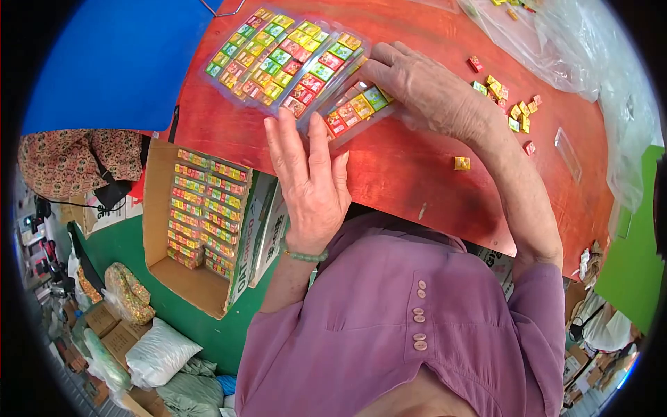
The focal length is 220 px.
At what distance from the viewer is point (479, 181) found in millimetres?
263

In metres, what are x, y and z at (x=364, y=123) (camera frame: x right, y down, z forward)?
(0.023, -0.088, 0.220)

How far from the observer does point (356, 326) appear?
8.02 inches

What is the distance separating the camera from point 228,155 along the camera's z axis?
26.8 cm

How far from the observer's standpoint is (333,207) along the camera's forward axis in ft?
0.753

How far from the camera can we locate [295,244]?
0.268 meters

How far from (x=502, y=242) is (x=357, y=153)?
27.8cm

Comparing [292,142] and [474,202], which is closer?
[292,142]

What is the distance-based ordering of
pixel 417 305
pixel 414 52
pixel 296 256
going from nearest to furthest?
pixel 414 52, pixel 417 305, pixel 296 256

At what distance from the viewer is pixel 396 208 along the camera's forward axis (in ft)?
0.907

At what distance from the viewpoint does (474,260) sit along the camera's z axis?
0.263 meters

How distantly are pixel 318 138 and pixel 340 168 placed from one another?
5.1cm

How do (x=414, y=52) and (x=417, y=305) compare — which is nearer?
(x=414, y=52)

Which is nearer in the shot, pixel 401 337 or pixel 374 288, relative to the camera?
pixel 401 337

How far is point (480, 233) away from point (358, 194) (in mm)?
202

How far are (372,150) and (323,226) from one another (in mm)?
112

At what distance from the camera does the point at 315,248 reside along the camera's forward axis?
0.267 metres

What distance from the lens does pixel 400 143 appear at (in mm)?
261

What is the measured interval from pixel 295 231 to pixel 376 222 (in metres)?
0.189

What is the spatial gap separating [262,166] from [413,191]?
202mm

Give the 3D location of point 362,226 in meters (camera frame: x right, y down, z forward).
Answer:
(0.038, 0.039, 0.410)

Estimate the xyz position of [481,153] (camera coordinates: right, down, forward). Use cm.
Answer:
(12.7, -4.8, 16.5)

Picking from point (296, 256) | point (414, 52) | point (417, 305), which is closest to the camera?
point (414, 52)
